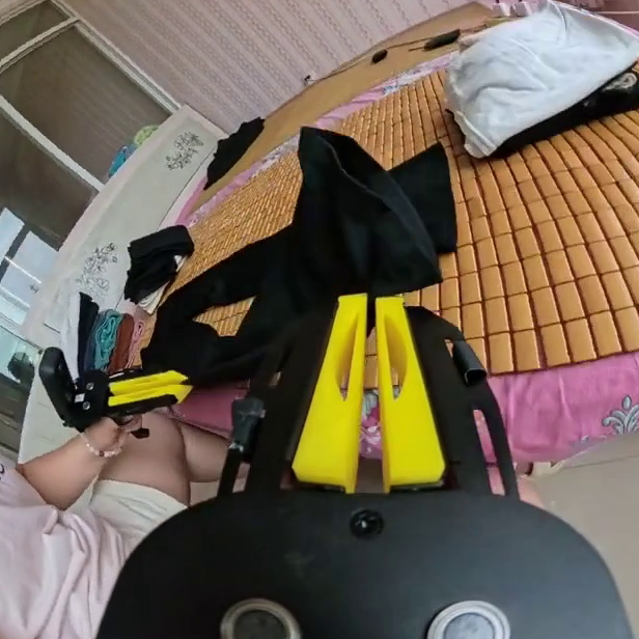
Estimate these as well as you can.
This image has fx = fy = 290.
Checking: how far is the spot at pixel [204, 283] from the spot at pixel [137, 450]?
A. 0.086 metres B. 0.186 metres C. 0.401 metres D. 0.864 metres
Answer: C.
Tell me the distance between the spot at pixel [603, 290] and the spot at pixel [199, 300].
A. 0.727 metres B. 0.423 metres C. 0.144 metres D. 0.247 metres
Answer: A.
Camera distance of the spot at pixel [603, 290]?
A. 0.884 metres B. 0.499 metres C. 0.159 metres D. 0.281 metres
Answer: C.
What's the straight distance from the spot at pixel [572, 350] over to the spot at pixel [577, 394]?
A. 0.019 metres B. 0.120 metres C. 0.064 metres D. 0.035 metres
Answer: D.
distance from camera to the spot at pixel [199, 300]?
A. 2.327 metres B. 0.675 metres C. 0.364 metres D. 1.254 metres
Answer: B.
